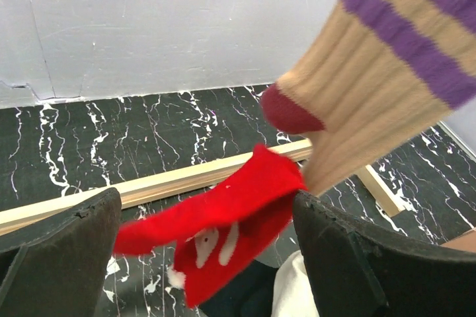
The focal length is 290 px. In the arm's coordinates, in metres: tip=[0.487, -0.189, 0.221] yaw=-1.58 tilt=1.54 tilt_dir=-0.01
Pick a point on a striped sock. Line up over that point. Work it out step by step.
Striped sock: pixel (348, 74)
Going straight down, the gripper lands at: (166, 290)
Offset right in the picture ≈ 0.062 m
Offset up in the picture ≈ 0.047 m
Picture right, in the arm's axes = (cos(yaw), sin(yaw)) = (cos(-1.58), sin(-1.58)) = (-0.009, -1.000)
Picture up, in the arm's axes = (-sin(yaw), cos(yaw)) = (1.000, -0.009)
Move = offset right * picture right + offset up * picture up = 0.062 * (-0.009, -1.000) + 0.047 * (1.000, -0.009) = (0.046, -0.062) m
Target = tip + move = (0.487, -0.189) + (0.046, -0.062) = (0.533, -0.251) m
Distance to move = sqrt(0.046^2 + (-0.062)^2) = 0.077 m
Lined up before moving (within 0.02 m)? 0.077 >= 0.02, so no
